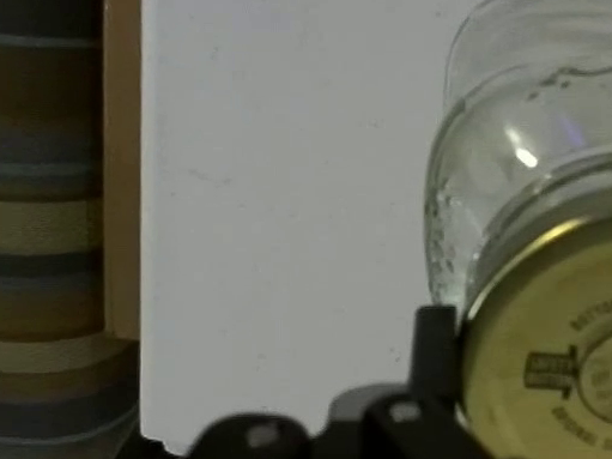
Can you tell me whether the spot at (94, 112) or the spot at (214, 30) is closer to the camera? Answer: spot at (214, 30)
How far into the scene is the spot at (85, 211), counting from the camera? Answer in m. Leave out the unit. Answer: 0.424
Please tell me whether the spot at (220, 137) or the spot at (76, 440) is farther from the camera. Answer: spot at (76, 440)
